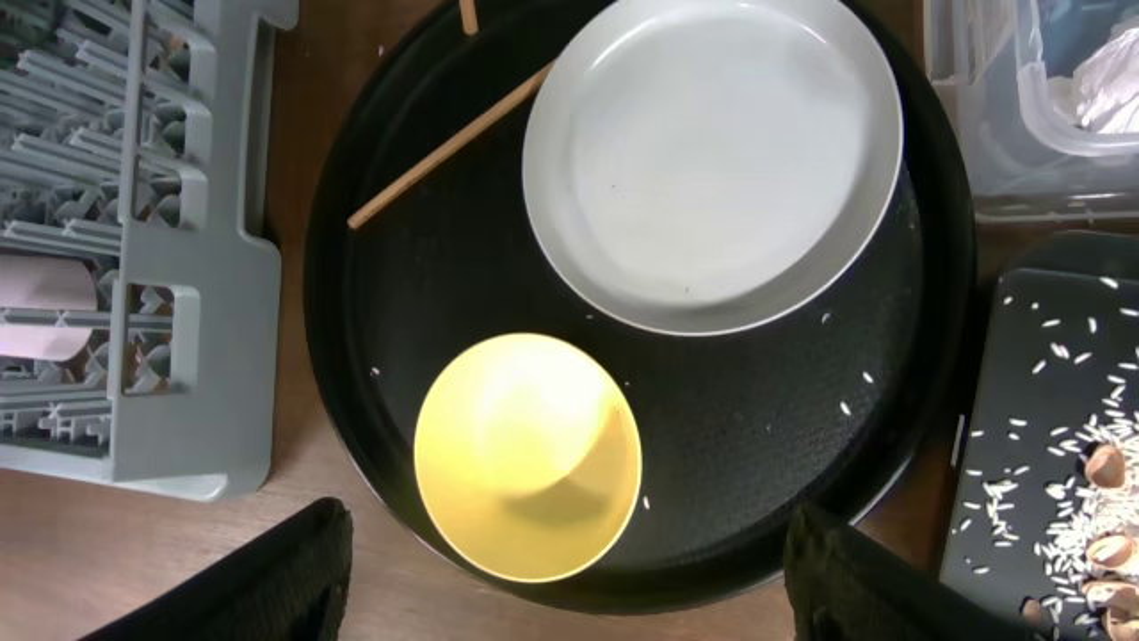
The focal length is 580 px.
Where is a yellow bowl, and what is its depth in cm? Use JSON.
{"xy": [527, 442], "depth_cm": 32.0}
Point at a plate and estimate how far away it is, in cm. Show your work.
Pixel: (714, 152)
Endpoints: (524, 167), (897, 167)
Size in pixels = 897 − 524 = 373 px
True size ≈ 18.4 cm
Depth = focal length × true size ÷ size in pixels = 580 × 18.4 ÷ 373 = 28.6 cm
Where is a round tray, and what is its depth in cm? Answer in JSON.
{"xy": [436, 282], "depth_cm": 35.7}
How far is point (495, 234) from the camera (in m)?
0.35
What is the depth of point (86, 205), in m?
0.45
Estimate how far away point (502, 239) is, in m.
0.34
